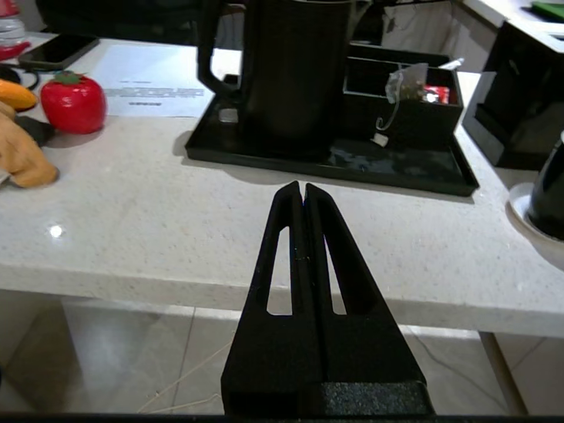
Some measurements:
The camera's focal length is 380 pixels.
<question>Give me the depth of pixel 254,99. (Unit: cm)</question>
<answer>about 45.7 centimetres</answer>
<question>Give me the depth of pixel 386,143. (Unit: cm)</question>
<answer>about 53.0 centimetres</answer>
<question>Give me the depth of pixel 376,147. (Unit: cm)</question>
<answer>about 52.4 centimetres</answer>
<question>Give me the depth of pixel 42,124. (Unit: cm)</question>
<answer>about 45.7 centimetres</answer>
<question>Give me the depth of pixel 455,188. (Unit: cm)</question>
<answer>about 45.3 centimetres</answer>
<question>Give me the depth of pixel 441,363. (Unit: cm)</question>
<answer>about 120.9 centimetres</answer>
